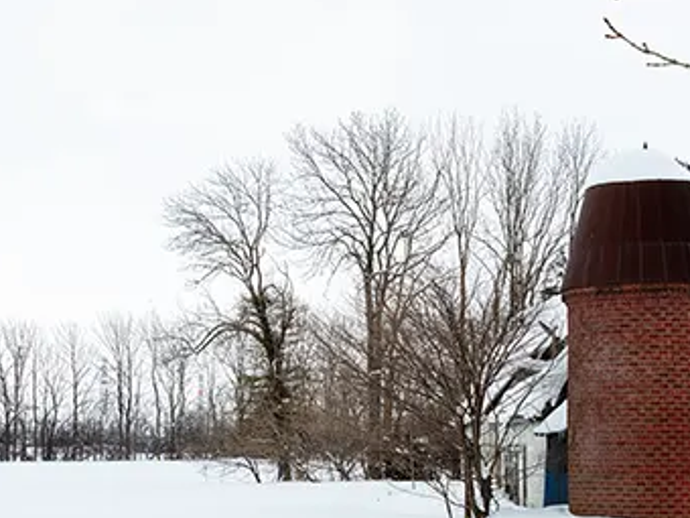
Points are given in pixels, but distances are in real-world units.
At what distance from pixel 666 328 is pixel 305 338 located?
2192 cm

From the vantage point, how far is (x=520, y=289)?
117 feet

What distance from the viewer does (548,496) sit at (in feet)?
64.9

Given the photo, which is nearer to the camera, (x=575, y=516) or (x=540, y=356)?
(x=575, y=516)

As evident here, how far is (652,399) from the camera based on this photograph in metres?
15.7

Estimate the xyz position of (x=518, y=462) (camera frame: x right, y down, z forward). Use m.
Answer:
(3.07, 3.59, 21.54)

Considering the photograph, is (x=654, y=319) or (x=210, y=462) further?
(x=210, y=462)

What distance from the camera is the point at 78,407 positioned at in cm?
7549

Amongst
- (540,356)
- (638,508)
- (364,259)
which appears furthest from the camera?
(364,259)

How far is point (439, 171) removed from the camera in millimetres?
40192

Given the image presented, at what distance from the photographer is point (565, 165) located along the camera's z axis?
4028 centimetres

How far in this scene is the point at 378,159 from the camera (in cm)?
4018

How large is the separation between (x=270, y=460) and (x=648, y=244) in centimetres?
1980

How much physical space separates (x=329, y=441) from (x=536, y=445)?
11722 millimetres

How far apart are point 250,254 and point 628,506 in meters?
24.2

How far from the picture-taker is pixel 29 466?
4840 cm

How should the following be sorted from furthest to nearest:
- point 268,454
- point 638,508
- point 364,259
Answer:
point 364,259, point 268,454, point 638,508

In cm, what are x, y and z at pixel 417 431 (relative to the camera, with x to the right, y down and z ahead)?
(112, 266, 1887)

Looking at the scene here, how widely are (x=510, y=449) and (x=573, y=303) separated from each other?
5.87m

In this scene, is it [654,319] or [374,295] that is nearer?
[654,319]

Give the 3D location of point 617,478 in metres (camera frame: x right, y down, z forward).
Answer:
(3.58, 2.88, 15.89)

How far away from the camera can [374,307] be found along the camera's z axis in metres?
36.5

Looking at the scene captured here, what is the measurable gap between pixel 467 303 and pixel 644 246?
3448 millimetres
